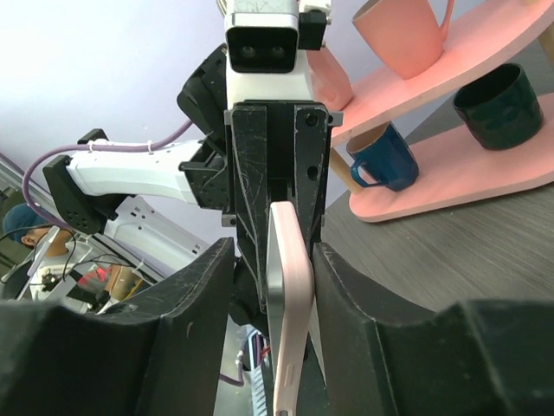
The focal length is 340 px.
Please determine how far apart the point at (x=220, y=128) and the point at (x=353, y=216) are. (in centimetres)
roughly 44.1 cm
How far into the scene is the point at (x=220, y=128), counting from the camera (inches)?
roughly 12.2 in
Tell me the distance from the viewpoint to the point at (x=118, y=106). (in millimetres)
roughly 695 mm
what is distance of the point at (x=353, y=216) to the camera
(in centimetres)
roughly 68.9 cm
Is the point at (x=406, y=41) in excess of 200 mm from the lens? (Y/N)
Y
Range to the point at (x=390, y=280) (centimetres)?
roughly 49.7 cm
